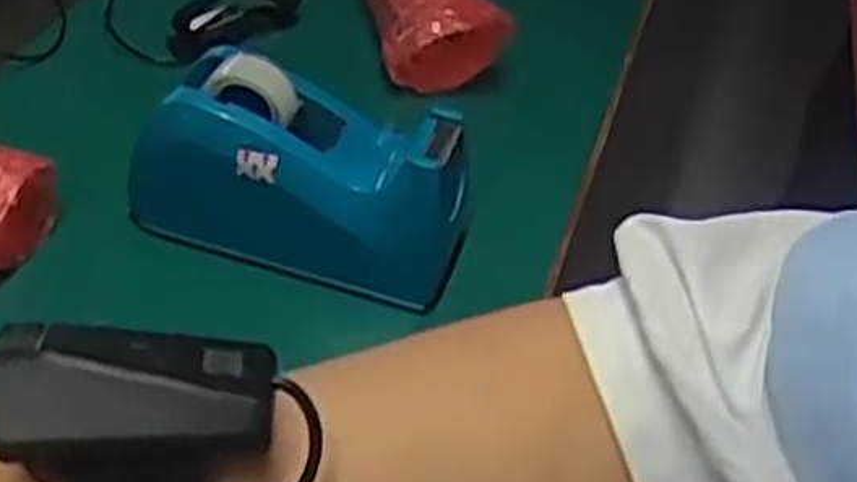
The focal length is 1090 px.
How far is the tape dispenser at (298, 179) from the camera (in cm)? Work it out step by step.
Endpoints: (139, 133), (468, 231)
Real size: about 14.6 cm
Size in the image = sqrt((468 - 139)^2 + (231 - 133)^2) = 343 px
Distance from the camera = focal length * real size / size in the image = 1090 * 14.6 / 343 = 46.4 cm
